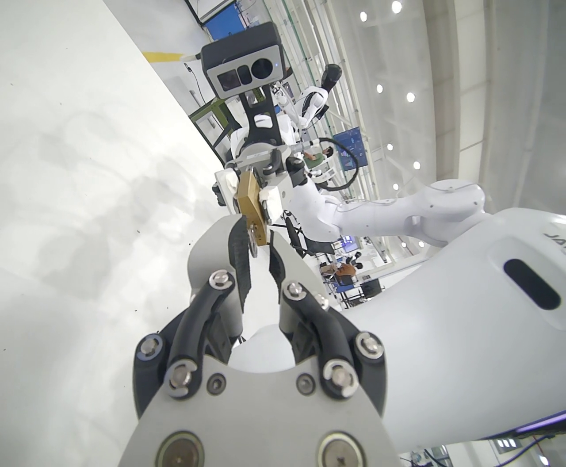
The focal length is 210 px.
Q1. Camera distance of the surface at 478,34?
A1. The surface at 478,34 sits about 97.8 inches away.

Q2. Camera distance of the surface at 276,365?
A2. The surface at 276,365 sits about 13.1 inches away.

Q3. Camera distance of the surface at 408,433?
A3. The surface at 408,433 sits about 9.5 inches away.

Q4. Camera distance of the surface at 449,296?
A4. The surface at 449,296 sits about 10.4 inches away.

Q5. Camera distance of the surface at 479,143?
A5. The surface at 479,143 sits about 142.3 inches away.

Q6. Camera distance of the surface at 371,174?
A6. The surface at 371,174 sits about 217.0 inches away.

